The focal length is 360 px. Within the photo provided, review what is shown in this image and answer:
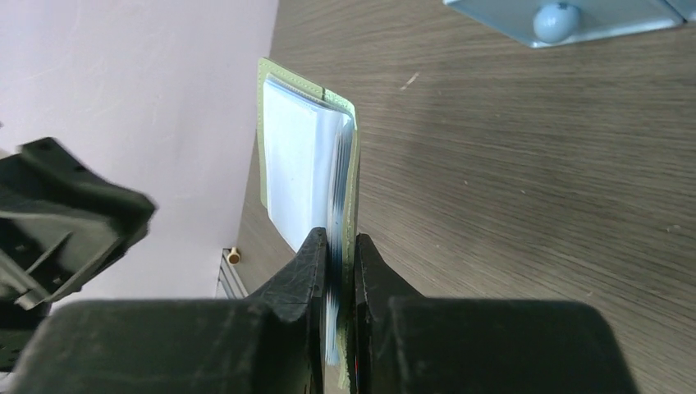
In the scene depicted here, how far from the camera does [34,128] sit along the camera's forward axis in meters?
0.571

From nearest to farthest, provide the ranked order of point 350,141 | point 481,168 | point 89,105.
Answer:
point 350,141, point 481,168, point 89,105

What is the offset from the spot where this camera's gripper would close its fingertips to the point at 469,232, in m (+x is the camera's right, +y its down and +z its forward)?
(0.086, 0.007, 0.097)

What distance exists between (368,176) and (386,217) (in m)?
0.052

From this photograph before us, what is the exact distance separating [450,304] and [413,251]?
263 millimetres

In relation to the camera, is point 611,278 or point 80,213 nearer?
point 611,278

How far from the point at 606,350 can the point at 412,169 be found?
0.899 feet

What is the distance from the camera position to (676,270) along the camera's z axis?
0.154 metres

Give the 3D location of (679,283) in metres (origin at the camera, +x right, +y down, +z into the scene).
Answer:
(0.143, 0.037, 0.152)

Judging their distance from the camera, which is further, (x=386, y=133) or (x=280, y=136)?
(x=386, y=133)

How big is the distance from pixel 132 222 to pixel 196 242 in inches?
22.30

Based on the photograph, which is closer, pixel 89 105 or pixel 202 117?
pixel 89 105

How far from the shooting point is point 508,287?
0.718 ft

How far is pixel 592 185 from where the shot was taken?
18.4 cm

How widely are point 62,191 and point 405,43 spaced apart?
29.3cm

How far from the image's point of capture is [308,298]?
0.078 m

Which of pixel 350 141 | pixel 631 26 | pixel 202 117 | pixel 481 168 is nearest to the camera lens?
pixel 350 141

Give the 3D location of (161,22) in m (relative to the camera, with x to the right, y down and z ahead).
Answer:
(-0.329, -0.307, 0.613)

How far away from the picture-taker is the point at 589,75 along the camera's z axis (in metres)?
0.189

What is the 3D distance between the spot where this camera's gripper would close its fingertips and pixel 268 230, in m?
0.447

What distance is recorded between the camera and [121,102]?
0.618m

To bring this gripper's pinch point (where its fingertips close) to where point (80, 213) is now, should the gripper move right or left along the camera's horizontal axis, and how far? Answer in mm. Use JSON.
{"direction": "left", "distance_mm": 155}

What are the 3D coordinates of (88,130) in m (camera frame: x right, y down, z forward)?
(-0.452, -0.118, 0.605)

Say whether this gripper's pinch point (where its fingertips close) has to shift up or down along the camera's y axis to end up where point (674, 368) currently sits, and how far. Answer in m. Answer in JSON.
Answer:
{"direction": "down", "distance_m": 0.056}

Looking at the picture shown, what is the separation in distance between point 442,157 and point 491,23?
0.102m

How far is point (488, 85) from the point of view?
0.244 meters

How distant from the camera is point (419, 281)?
28.3cm
